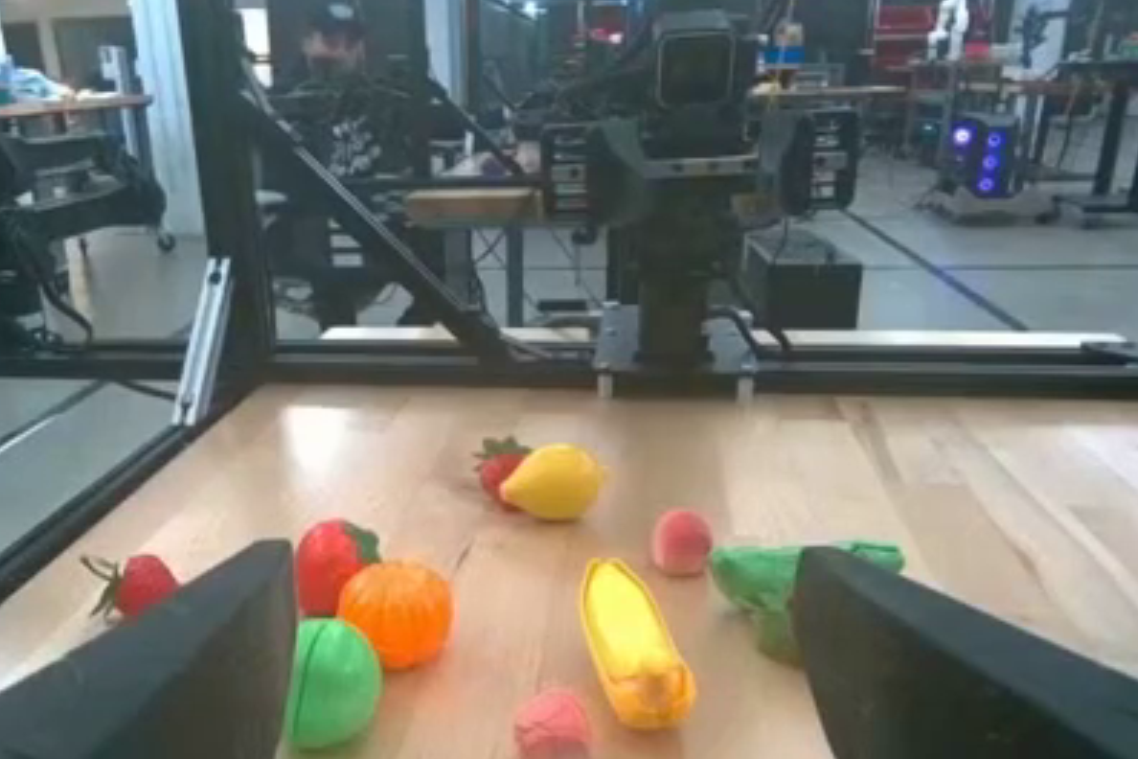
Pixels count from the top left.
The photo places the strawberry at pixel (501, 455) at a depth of 564 millimetres.
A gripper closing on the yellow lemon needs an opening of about 46 millimetres.
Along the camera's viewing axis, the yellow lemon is 529 millimetres out.
